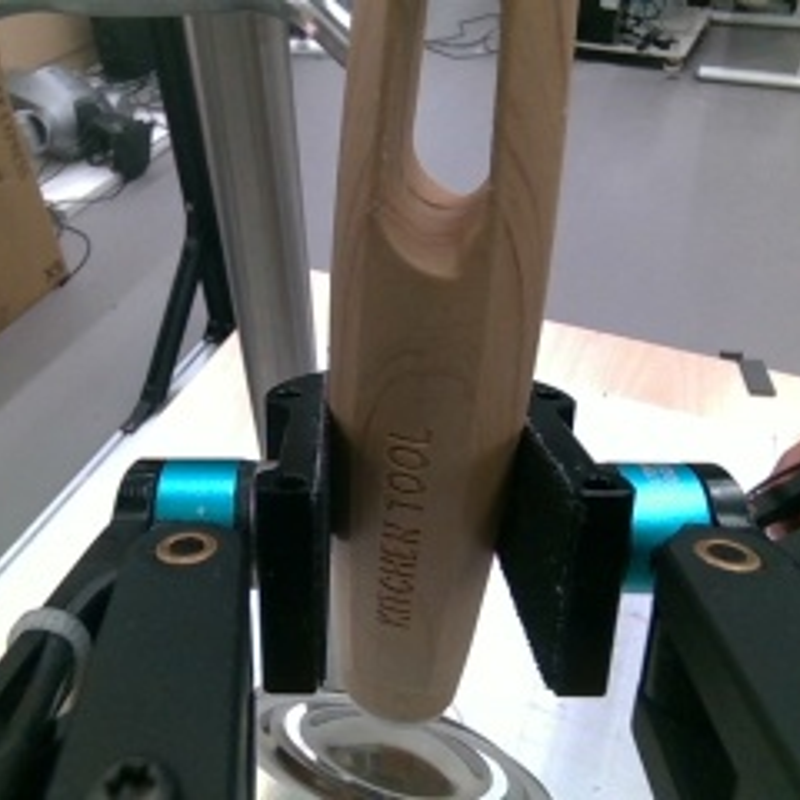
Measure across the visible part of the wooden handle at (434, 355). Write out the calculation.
Real size ~ 2.4 cm
Edge pixels: (332, 346), (531, 364)
Apparent size = sqrt((531 - 332)**2 + (364 - 346)**2) = 200 px
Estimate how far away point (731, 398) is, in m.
0.595
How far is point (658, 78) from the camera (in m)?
2.637
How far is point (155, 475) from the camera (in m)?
0.087
